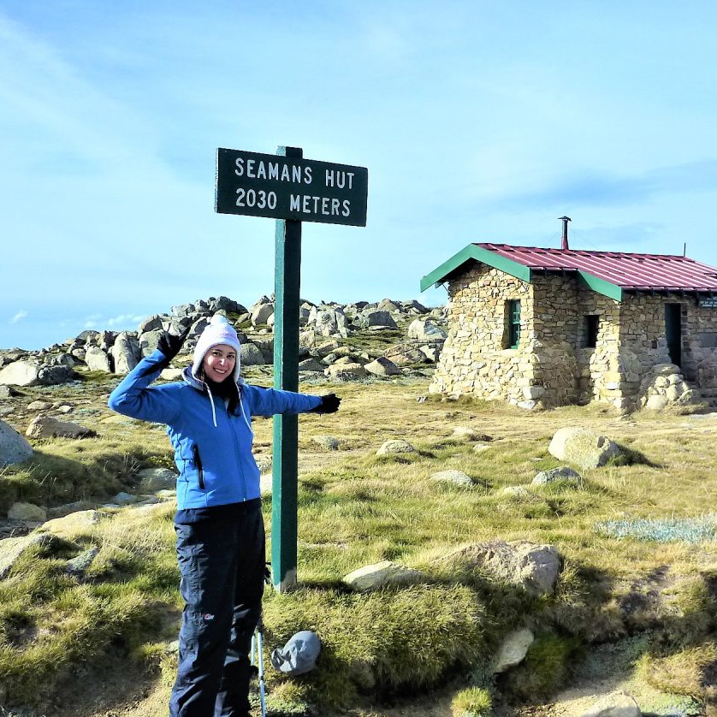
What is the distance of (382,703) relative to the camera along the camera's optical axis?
5415 millimetres

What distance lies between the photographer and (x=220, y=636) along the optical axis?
4487mm

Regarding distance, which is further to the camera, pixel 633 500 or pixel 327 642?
pixel 633 500

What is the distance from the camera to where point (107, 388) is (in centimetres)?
3333

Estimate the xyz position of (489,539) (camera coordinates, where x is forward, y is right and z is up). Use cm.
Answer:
(765, 136, -187)

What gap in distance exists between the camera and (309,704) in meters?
5.17

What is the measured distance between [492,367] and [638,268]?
5.93 m

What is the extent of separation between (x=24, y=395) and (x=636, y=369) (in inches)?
915

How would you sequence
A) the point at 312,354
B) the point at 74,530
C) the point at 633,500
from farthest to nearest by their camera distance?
1. the point at 312,354
2. the point at 633,500
3. the point at 74,530

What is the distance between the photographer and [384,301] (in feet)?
212

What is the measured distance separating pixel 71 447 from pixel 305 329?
1466 inches

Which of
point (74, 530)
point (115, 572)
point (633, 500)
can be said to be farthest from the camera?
point (633, 500)

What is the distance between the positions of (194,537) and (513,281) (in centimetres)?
1896

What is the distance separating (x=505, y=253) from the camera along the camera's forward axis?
73.3 ft

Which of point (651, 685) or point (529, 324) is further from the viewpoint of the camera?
point (529, 324)

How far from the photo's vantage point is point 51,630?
5.66 meters

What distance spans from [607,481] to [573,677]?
5.28 meters

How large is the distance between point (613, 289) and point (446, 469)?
1108 centimetres

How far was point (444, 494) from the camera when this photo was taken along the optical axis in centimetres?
996

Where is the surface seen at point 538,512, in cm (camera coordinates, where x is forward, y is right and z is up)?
(904, 220, -188)

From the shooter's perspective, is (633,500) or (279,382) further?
(633,500)

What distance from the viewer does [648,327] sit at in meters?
21.6

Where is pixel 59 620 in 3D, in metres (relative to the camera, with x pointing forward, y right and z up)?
(5.76, -2.28, -2.00)
